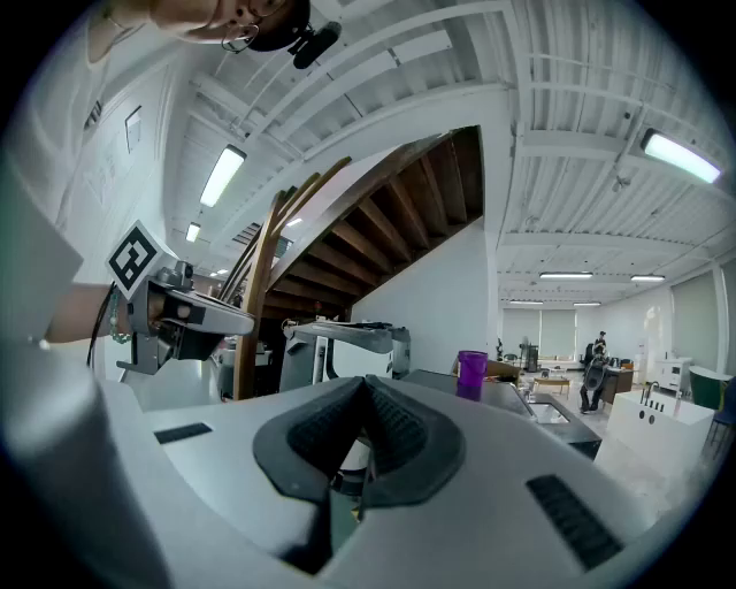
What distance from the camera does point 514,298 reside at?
4.747 metres

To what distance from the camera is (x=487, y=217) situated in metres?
1.687

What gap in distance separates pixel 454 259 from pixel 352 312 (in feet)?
5.106

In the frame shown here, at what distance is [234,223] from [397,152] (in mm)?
2861

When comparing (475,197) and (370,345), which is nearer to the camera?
(370,345)

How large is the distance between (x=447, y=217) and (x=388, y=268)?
0.974m

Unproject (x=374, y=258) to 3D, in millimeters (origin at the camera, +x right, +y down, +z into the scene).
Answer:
(65, -368, 1889)

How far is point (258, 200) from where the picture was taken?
6.074ft

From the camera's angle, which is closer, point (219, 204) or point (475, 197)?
point (475, 197)

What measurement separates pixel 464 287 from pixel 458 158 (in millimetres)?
1365

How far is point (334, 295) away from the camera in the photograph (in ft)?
7.586

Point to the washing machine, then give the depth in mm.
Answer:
[346,338], 959 mm

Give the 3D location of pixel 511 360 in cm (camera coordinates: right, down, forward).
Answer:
(505.2, 244.9, 487.8)

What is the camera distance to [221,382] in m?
1.432

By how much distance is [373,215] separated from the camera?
138.9cm

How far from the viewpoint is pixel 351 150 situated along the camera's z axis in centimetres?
114.0

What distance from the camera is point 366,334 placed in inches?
39.78

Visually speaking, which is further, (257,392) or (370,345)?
(257,392)
